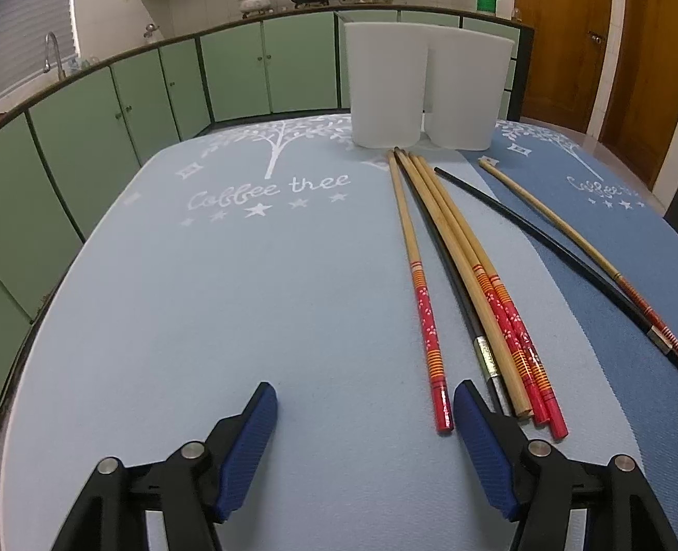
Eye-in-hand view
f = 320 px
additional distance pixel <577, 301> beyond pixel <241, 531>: 2.3 in
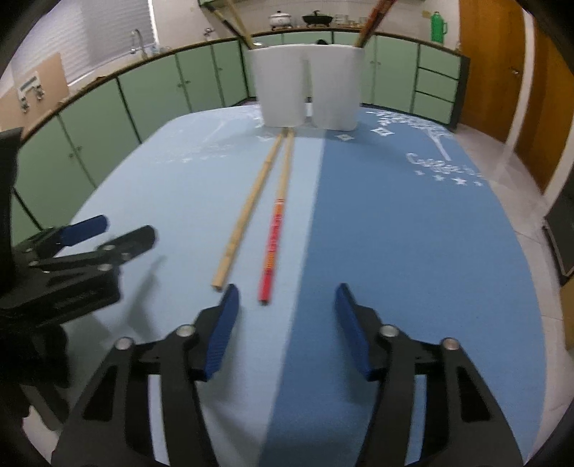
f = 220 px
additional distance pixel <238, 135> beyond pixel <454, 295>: 6.8 in
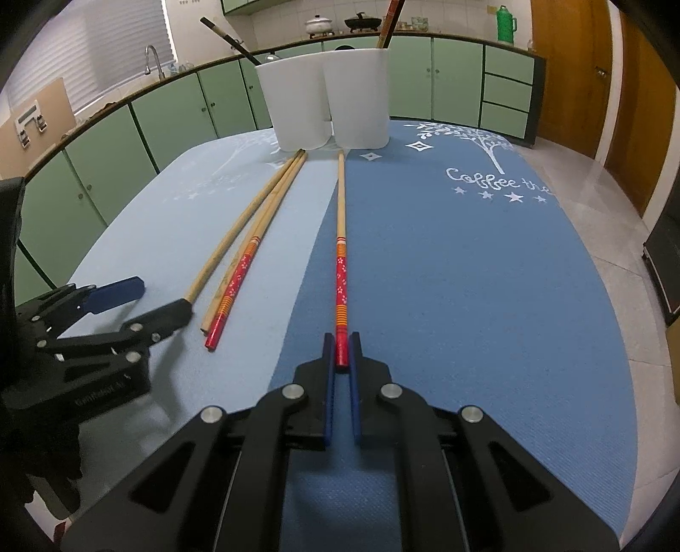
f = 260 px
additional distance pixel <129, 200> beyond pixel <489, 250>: 34.1 in
